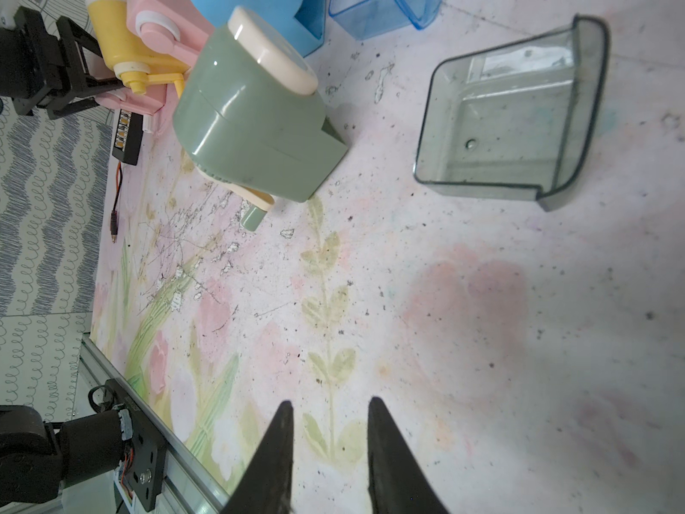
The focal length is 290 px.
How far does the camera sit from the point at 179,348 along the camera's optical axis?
30.3cm

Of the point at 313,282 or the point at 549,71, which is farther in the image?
the point at 313,282

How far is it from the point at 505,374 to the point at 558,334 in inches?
1.00

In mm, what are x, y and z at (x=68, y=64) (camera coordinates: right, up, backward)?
(-275, 179, -268)

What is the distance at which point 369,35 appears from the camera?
0.18 meters

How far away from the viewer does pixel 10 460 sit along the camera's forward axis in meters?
0.25

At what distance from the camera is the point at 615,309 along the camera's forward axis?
10.9cm

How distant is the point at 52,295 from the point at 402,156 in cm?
67.5

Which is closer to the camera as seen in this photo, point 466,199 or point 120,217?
point 466,199

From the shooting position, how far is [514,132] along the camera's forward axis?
0.13 m

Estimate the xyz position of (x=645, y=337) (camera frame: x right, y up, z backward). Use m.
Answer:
(0.102, -0.025, -0.104)

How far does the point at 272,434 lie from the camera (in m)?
0.08

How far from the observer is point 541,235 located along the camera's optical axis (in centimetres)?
12.3

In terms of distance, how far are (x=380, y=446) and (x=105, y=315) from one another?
576 millimetres

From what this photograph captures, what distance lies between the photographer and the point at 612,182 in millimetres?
111

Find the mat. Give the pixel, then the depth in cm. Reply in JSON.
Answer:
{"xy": [497, 401], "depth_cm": 12.8}

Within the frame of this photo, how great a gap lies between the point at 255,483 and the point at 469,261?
11.7 cm

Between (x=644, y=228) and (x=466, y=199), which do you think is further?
(x=466, y=199)
